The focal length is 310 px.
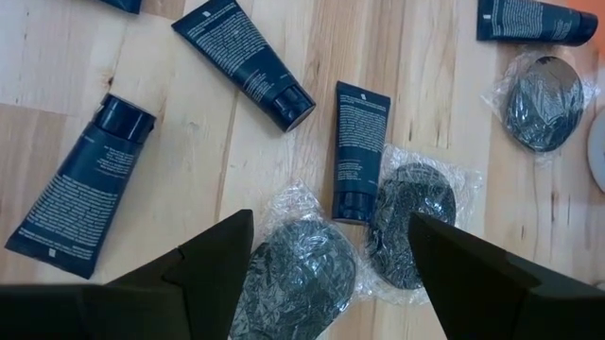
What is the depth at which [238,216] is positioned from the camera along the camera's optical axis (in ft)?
0.33

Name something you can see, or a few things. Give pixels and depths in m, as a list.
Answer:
- round dark-grey plastic-wrapped pot (295, 274): 0.202 m

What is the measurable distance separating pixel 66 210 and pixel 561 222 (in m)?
0.39

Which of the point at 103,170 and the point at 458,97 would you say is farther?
the point at 458,97

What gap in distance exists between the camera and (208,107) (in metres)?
0.20

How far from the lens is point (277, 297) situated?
19.8 cm

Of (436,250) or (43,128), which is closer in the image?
(436,250)

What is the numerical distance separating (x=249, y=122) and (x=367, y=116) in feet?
0.28

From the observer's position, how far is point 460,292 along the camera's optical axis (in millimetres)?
77

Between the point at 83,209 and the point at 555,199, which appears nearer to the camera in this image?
the point at 83,209

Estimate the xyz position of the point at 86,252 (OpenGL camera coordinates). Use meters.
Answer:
(-0.118, -0.044, -0.167)

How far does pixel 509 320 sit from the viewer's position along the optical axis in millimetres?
61

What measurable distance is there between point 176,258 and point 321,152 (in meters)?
0.17

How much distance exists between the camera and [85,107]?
0.605 feet

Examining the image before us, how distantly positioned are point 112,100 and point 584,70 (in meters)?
0.42

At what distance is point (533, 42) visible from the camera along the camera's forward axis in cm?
28.4

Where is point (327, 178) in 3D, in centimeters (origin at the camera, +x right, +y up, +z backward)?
(1.8, -0.4, -22.5)

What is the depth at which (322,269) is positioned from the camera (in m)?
0.21
